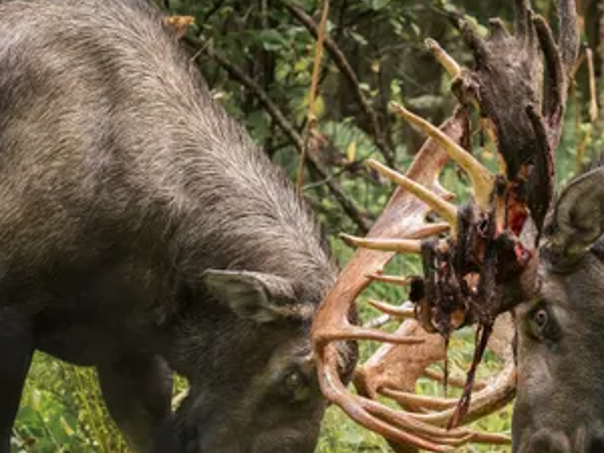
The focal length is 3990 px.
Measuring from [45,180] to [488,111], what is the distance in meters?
1.82

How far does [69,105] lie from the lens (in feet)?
43.2

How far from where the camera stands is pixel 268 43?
18408 millimetres

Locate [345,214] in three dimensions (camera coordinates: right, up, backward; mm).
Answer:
(227, 63, -20987)

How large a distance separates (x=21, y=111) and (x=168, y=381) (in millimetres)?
1431

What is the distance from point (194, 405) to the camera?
13.0 metres

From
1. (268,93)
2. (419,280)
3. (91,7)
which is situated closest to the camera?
(419,280)

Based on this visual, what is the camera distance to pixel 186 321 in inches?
513

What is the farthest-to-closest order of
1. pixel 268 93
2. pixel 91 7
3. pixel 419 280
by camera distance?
pixel 268 93 > pixel 91 7 > pixel 419 280

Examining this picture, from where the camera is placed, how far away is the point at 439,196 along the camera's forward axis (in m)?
12.3

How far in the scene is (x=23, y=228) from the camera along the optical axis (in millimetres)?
12825

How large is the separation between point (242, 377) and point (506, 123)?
1574 mm

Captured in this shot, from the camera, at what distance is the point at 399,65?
31783 millimetres

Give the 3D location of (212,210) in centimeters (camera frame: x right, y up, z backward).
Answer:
(-29, 5, -1304)

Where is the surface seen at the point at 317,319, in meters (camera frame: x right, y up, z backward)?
(0.05, -0.28, -12.19)

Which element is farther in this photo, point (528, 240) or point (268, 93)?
point (268, 93)

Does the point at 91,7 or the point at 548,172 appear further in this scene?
the point at 91,7

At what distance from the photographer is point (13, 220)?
42.2 feet

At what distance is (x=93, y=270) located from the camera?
42.1 feet

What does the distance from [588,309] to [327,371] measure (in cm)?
83

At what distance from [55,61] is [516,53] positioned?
2216 millimetres

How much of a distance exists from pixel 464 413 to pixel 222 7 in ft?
24.6

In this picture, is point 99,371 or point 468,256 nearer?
point 468,256
